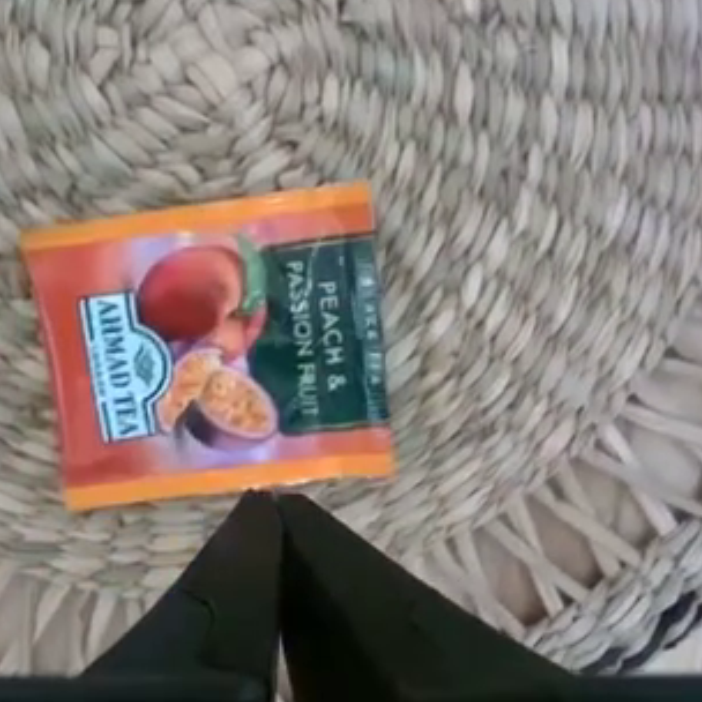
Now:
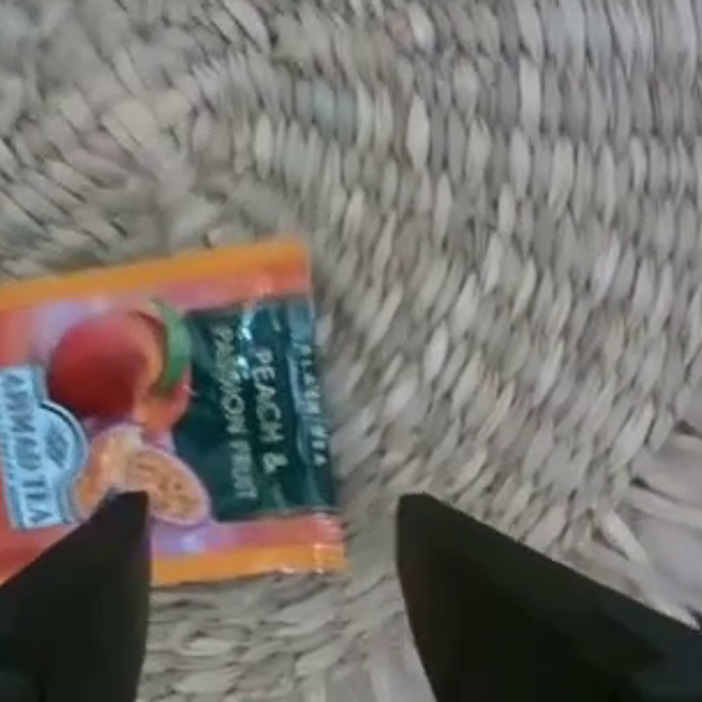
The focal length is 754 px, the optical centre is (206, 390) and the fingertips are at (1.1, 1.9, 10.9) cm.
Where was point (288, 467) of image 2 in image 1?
[347, 386]
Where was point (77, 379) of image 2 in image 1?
[164, 307]
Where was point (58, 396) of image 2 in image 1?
[148, 321]
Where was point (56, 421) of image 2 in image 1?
[145, 343]
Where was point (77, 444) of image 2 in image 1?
[163, 364]
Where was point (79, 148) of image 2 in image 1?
[167, 98]
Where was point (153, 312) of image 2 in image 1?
[233, 247]
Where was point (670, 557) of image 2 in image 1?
[656, 462]
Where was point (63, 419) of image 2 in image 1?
[152, 341]
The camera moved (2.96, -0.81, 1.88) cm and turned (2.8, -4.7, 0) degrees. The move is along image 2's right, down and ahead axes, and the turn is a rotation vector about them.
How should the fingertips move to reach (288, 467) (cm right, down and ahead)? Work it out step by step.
Same point in image 1: (347, 386)
Lens distortion: small
Corrected for the turn = (347, 386) rotated by (-2.8, 4.7, 0) degrees = (412, 423)
Disparity in x = 412 - 288 = 124 px
Pixels from centre = 412 - 206 = 206 px
Depth = (focal length × move right - pixels from centre × move ahead) / disparity = (754 × 2.96 - 206 × 1.88) / 124 = (2231.84 - 387.28) / 124 = 1844.56 / 124 = 14.9 cm
Right of the camera = (x - centre x) × depth / focal length = (288 - 206) × 14.9 / 754 = 1.6 cm
Down from the camera = (y - centre y) × depth / focal length = (467 - 390) × 14.9 / 754 = 1.5 cm
From the fingertips = (right, down, depth) - fingertips = (1.6, 1.5, 14.9) - (1.1, 1.9, 10.9) = (0.5, -0.4, 4.0) cm
Between the fingers? no
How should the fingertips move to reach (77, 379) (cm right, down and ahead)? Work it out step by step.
Same point in image 1: (164, 307)
Lens distortion: small
Corrected for the turn = (164, 307) rotated by (-2.8, 4.7, 0) degrees = (226, 344)
Disparity in x = 226 - 77 = 149 px
Pixels from centre = 226 - 206 = 20 px
Depth = (focal length × move right - pixels from centre × move ahead) / disparity = (754 × 2.96 - 20 × 1.88) / 149 = (2231.84 - 37.6) / 149 = 2194.24 / 149 = 14.7 cm
Right of the camera = (x - centre x) × depth / focal length = (77 - 206) × 14.7 / 754 = -2.5 cm
Down from the camera = (y - centre y) × depth / focal length = (379 - 390) × 14.7 / 754 = -0.2 cm
From the fingertips = (right, down, depth) - fingertips = (-2.5, -0.2, 14.7) - (1.1, 1.9, 10.9) = (-3.6, -2.1, 3.8) cm
Between the fingers? no
